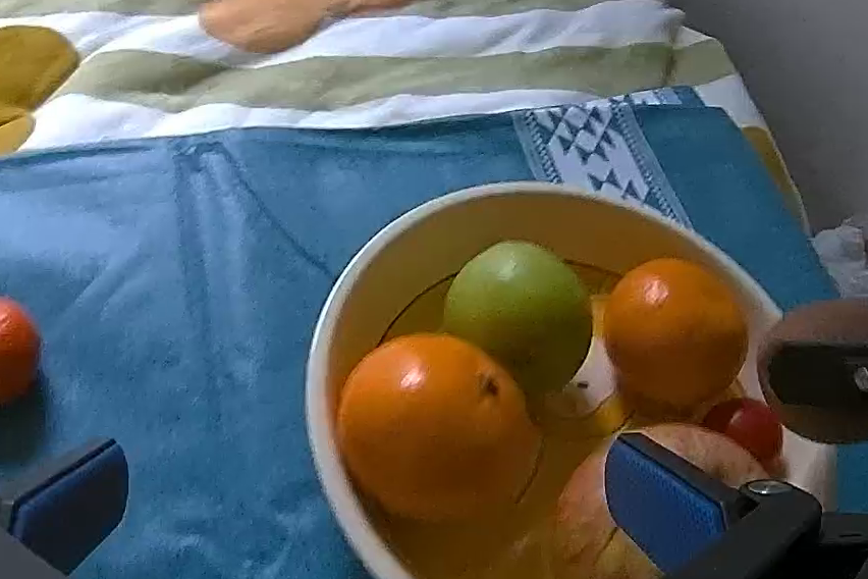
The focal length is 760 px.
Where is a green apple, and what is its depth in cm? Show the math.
Location: (517, 303)
Edges: (464, 265), (584, 359)
Span in the image = √((584 - 464)² + (359 - 265)²) = 152 px
Physical span ≈ 5.3 cm
Distance from the camera = focal length · physical span / span in the image = 760 · 5.3 / 152 = 26.5 cm
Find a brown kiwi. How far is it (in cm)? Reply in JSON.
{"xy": [842, 323], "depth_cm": 20.6}
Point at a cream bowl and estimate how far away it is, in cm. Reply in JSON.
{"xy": [379, 267], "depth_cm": 27.6}
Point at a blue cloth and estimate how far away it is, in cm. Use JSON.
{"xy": [174, 259], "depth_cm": 30.4}
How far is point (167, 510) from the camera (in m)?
0.240
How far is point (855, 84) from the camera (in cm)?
77.8
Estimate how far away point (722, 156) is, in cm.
38.8
